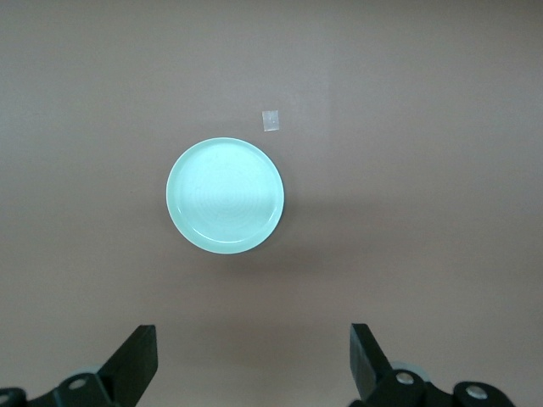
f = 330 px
the camera and the point at column 410, row 176 more than 100 cm apart?
No.
Find the depth of the green plate at column 226, row 195. I need it in centimeters. Number only.
52.9
How far is the point at column 305, row 199 from where the picture was taken? I need it in centimeters. Number only.
52.9
Measure how far the green plate at column 226, row 195 and the point at column 305, row 199 are from each other. I need it in centimeters. Number only.
12.7
Please tell me the depth of the point at column 249, row 91 as seen from the camera. I need it in centimeters. Number only.
50.1
How far are the point at column 249, row 91 and the point at column 233, row 230 from each other? I need it in centimeters. Number only.
22.0
